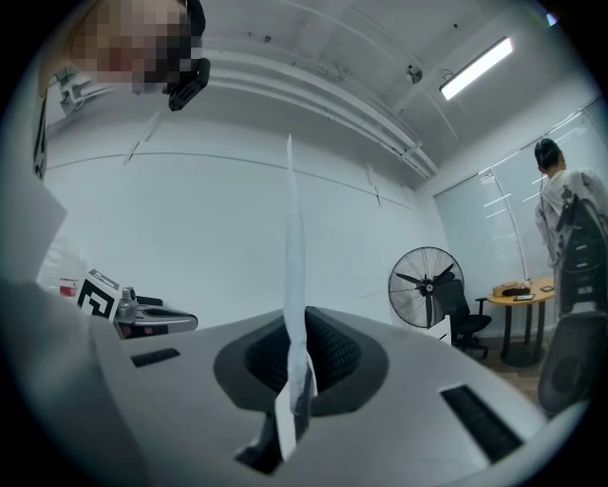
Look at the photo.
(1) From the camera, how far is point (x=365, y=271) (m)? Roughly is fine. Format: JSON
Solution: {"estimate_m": 1.20}
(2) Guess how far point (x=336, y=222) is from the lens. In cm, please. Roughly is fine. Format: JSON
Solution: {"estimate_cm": 122}
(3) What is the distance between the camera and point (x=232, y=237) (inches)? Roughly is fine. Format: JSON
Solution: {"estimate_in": 33}
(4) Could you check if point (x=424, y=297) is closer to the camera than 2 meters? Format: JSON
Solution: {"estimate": true}
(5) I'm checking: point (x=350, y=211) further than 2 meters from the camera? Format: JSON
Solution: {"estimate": false}
